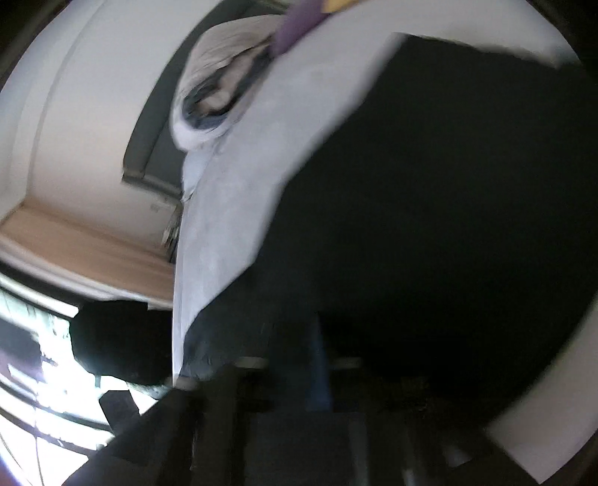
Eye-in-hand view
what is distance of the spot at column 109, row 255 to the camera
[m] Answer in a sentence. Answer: Seen from the camera, the spot at column 109, row 255 lies at a depth of 1.49 m.
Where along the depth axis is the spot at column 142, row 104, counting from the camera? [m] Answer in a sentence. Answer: Looking through the camera, the spot at column 142, row 104 is about 1.31 m away.
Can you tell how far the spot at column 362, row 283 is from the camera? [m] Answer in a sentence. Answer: The estimated depth of the spot at column 362, row 283 from the camera is 0.13 m.
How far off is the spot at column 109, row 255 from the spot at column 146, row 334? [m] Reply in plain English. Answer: Straight-line distance, the spot at column 146, row 334 to the spot at column 109, row 255: 1.03 m.
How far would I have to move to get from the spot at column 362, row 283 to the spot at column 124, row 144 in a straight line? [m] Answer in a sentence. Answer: Measured in 3D, the distance from the spot at column 362, row 283 to the spot at column 124, row 144 is 2.39 m.
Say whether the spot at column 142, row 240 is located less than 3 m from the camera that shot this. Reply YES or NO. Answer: YES
